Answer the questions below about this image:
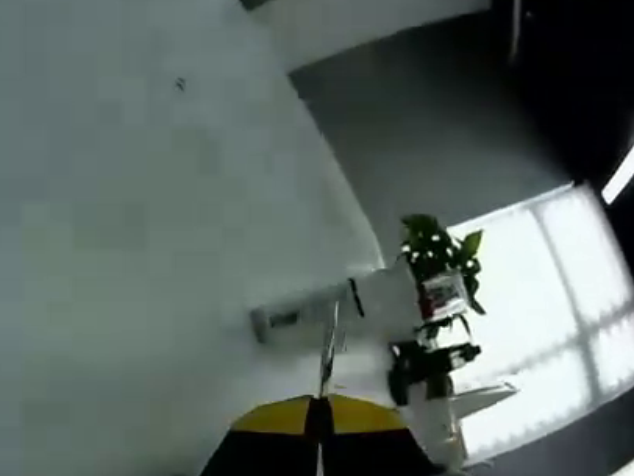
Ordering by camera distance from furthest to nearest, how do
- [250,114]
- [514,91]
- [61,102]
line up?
[514,91] > [250,114] > [61,102]

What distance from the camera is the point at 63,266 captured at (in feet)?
0.333

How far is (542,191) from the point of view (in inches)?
84.16

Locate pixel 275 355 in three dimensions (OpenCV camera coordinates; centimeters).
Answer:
(-3.3, 9.3, 25.0)

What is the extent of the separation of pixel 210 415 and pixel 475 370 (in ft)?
7.350

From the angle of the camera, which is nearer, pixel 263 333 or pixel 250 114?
pixel 263 333

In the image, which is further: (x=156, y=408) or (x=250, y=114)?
(x=250, y=114)

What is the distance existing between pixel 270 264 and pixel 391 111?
114.18 inches

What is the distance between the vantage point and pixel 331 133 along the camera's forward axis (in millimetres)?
2989

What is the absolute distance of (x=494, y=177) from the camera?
7.615ft

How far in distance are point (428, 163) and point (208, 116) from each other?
2.544 metres

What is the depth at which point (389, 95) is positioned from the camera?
289.5 centimetres

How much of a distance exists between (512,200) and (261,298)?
2511 mm

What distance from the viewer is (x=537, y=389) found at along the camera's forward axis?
169.1 centimetres

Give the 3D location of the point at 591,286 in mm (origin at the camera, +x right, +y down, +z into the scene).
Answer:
(1991, 337, 1768)

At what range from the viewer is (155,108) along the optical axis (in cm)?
19.8

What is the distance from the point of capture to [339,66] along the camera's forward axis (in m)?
2.880

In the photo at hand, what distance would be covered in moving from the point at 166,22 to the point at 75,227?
241 millimetres

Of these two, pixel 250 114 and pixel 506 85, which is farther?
pixel 506 85

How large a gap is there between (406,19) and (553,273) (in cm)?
233.6

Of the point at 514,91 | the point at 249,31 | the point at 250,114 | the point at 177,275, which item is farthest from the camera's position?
the point at 514,91

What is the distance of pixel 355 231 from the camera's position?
103.8cm

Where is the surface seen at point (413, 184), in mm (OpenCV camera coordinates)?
(764, -423, 2536)
